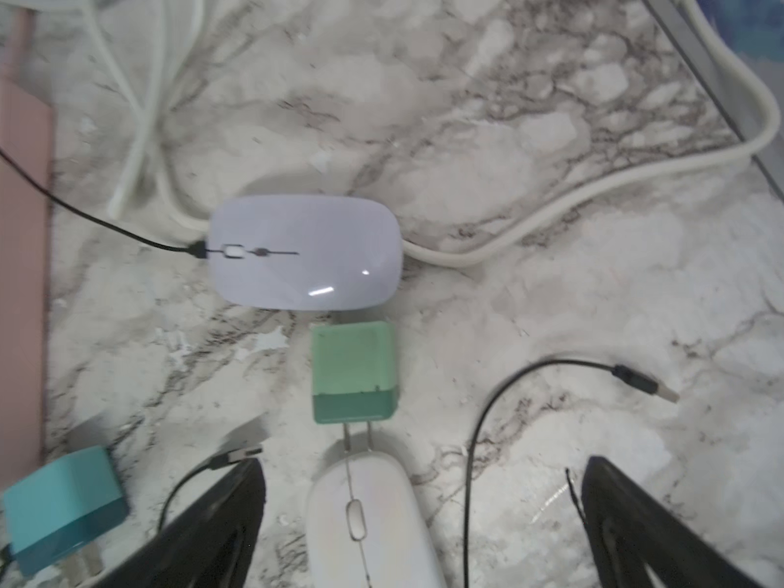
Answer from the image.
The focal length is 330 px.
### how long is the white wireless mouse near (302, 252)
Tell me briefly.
Approximately 10.8 centimeters.

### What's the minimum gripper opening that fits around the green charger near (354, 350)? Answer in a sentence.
That'd be about 4.2 centimeters.

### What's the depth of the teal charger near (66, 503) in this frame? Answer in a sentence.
It's roughly 16.7 centimeters from the lens.

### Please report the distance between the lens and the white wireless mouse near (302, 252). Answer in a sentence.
The camera is 17.0 centimeters from the white wireless mouse near (302, 252).

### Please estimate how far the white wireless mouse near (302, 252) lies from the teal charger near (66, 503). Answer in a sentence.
It comes to 16.8 centimeters.

